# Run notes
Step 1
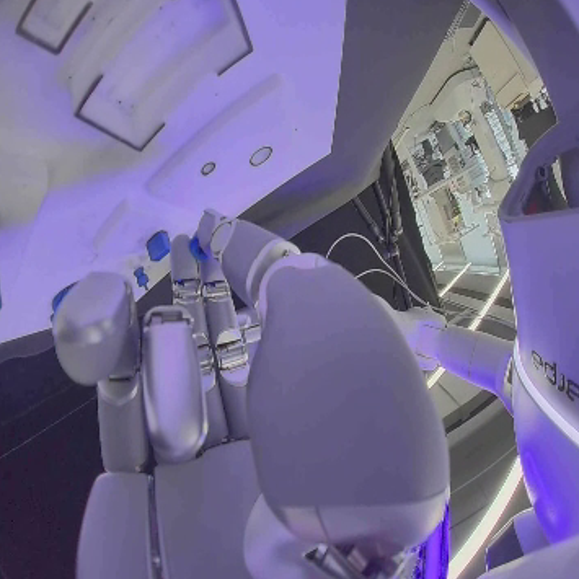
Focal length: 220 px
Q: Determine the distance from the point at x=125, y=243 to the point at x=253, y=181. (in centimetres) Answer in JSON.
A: {"result_cm": 13.9}
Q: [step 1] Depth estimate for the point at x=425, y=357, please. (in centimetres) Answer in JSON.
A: {"result_cm": 41.7}
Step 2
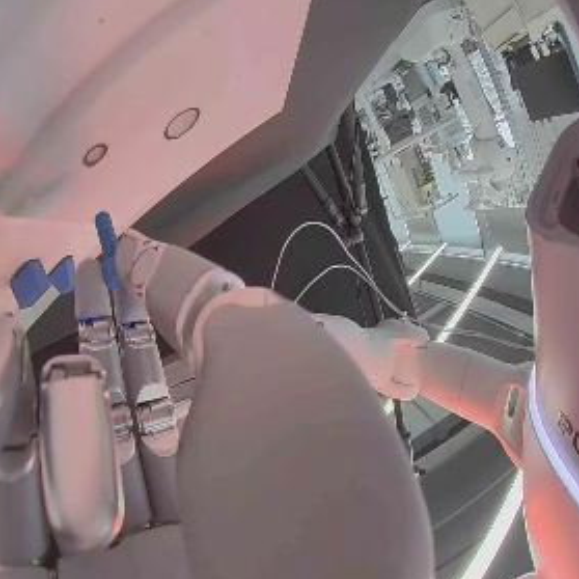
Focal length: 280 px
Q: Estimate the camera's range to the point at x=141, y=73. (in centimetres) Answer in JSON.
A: {"result_cm": 8.6}
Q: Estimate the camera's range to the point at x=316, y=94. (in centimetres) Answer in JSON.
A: {"result_cm": 26.0}
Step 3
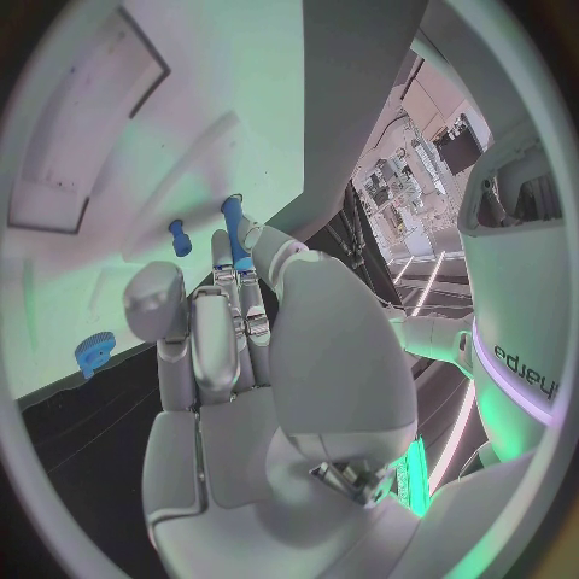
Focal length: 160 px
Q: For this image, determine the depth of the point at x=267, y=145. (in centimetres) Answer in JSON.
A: {"result_cm": 10.6}
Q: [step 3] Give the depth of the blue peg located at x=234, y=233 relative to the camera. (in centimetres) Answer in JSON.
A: {"result_cm": 12.2}
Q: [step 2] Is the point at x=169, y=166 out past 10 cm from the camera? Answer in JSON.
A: {"result": true}
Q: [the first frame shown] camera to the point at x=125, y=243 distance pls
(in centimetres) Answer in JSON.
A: {"result_cm": 16.4}
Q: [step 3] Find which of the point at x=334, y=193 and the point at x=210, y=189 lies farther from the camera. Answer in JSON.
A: {"result": "point at x=334, y=193"}
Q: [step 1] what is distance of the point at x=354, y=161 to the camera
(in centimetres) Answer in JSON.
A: {"result_cm": 35.4}
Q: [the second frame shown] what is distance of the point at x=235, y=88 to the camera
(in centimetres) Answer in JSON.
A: {"result_cm": 15.2}
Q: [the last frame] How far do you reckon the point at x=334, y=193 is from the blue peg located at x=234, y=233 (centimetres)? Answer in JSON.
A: {"result_cm": 30.2}
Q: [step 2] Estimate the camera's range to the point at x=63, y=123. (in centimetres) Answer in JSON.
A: {"result_cm": 7.4}
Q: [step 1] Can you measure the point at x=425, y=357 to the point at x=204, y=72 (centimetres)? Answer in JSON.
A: {"result_cm": 51.2}
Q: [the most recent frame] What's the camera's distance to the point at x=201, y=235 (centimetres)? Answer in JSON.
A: {"result_cm": 13.9}
